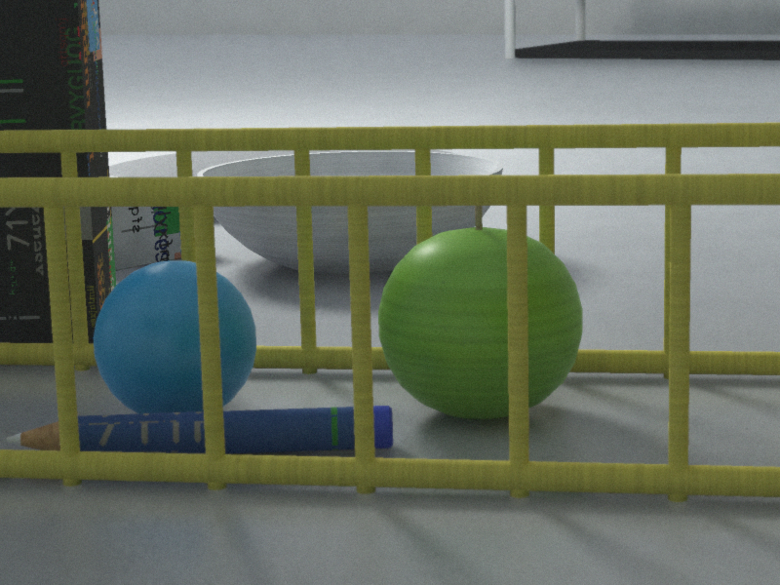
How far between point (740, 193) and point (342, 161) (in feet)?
1.632

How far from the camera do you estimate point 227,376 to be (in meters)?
0.549

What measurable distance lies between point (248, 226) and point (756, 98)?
3.528 ft

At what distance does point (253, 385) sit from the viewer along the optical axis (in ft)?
2.017

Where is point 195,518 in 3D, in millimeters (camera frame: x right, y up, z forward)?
(-57, -66, 469)

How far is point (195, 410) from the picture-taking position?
0.552 m

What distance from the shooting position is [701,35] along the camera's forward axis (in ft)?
10.292

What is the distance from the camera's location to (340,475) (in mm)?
485

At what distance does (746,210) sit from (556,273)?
489 mm

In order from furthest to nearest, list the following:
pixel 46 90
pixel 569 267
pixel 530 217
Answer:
pixel 530 217 → pixel 569 267 → pixel 46 90

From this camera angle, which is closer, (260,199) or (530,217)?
(260,199)

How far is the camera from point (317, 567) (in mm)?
428

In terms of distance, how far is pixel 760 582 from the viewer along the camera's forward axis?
1.345 ft

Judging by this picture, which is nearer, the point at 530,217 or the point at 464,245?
the point at 464,245

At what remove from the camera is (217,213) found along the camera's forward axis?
0.824 meters

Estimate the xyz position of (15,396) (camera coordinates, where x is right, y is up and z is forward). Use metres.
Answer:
(-0.142, -0.039, 0.609)

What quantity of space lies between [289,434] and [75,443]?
6.9 cm
